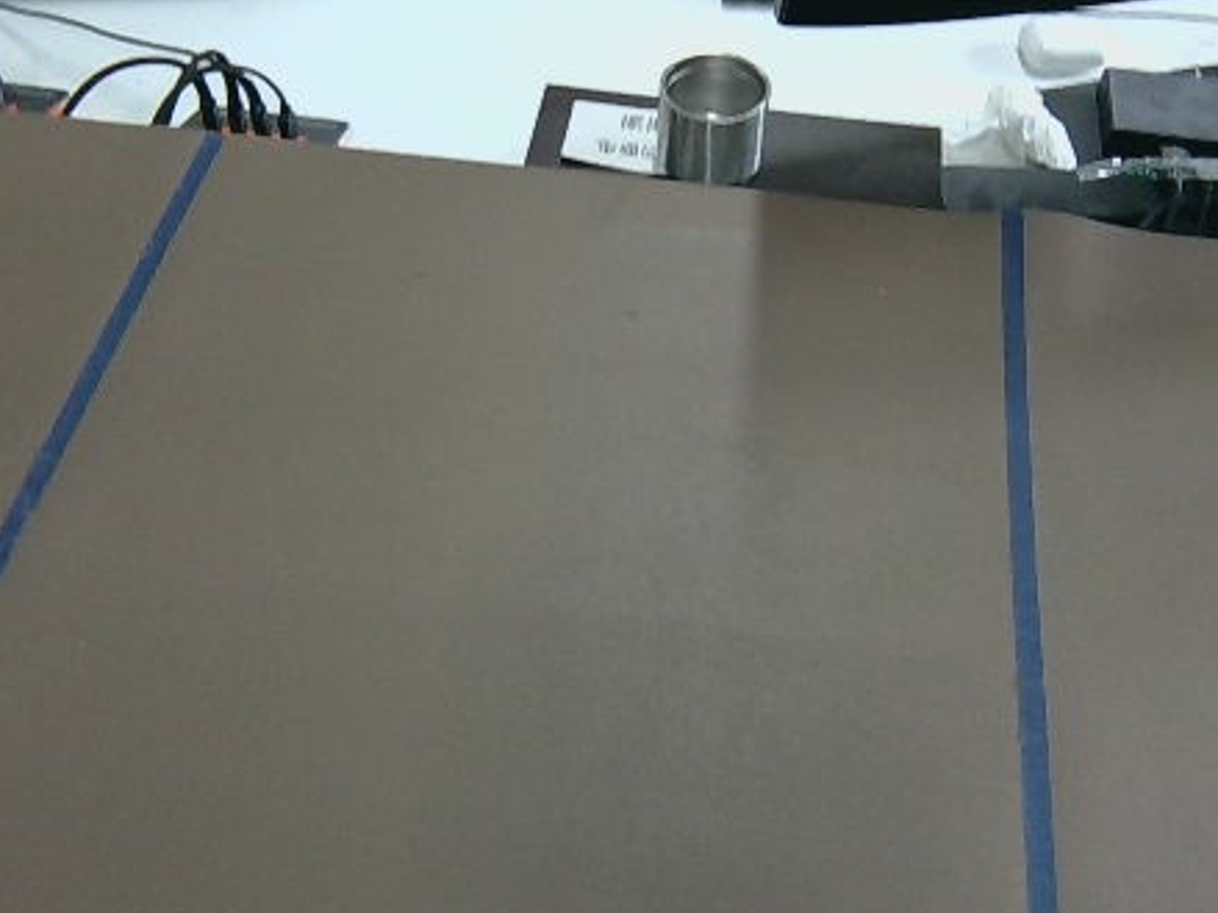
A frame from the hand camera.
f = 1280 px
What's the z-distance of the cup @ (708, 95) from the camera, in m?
0.660
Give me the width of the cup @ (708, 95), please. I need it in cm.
5.2
